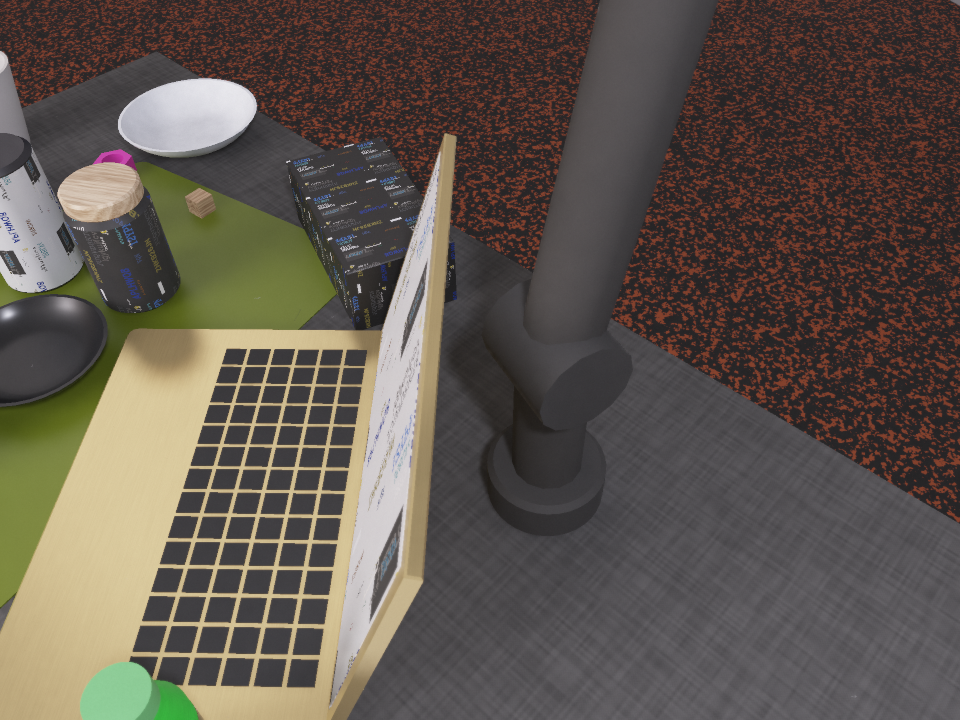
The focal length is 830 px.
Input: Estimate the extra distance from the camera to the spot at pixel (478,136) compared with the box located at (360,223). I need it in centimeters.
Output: 172.2 cm
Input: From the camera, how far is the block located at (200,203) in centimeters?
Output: 77.6 cm
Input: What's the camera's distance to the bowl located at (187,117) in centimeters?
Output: 89.7 cm
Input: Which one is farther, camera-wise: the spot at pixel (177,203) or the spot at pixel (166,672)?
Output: The spot at pixel (177,203)
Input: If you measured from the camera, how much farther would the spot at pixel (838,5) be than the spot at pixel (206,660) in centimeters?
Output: 243.9 cm
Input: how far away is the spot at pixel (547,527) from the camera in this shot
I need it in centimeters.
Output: 54.1 cm
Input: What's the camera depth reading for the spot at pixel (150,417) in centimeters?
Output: 60.9 cm
